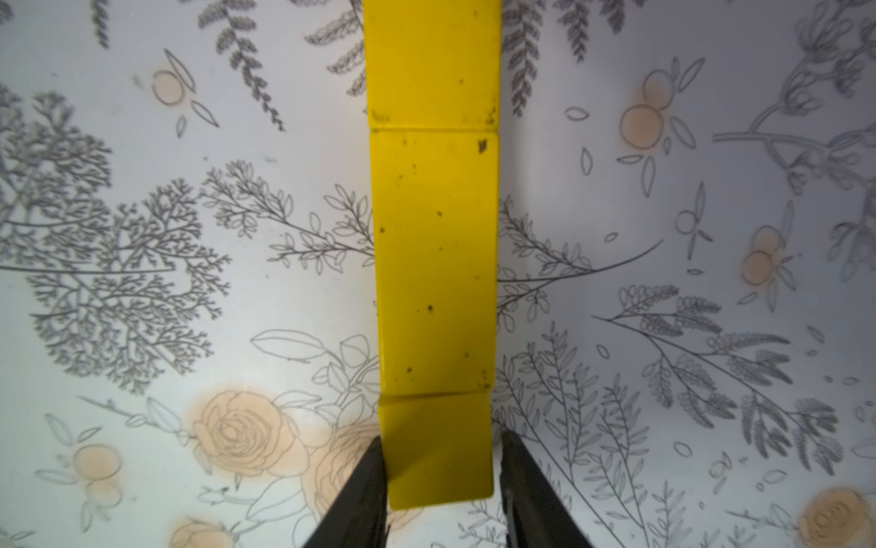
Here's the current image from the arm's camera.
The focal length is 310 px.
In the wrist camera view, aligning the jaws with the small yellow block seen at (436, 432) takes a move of 0.2 cm to the left and 1.6 cm up.
